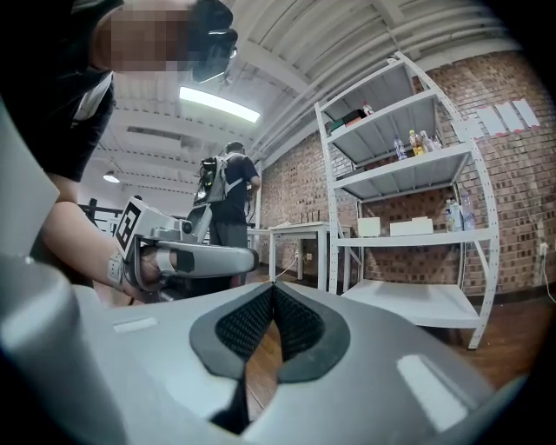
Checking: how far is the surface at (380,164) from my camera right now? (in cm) Around 107.4 cm.
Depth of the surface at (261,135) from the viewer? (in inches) It's 85.4 in away.
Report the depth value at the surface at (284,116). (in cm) Approximately 182.6 cm.
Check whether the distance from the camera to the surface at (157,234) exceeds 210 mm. No.
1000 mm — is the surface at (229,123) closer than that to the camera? No.
